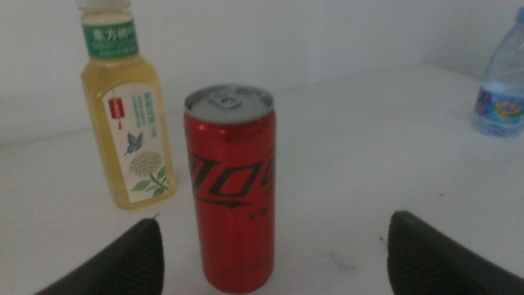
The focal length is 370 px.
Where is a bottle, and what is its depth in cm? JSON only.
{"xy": [120, 83], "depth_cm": 30.5}
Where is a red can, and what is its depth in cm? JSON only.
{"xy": [230, 121], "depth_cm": 20.5}
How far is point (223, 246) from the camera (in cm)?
25.4
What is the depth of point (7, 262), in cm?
30.6
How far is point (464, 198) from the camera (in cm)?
37.2
